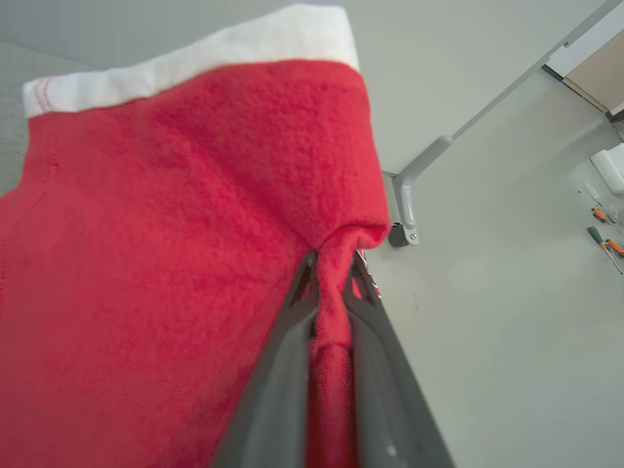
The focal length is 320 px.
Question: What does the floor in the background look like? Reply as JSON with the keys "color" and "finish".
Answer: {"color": "light grey", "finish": "smooth"}

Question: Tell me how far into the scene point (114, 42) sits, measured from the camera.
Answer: about 19.4 inches

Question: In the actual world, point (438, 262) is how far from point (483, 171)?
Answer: about 23.8 inches

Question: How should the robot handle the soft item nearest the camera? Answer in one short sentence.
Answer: Keep a firm hold on the fabric and move it slowly so it doesn't slip or snag.

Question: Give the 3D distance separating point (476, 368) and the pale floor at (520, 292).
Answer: about 15.8 inches

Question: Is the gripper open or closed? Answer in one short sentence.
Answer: The gripper is closed on the red cloth.

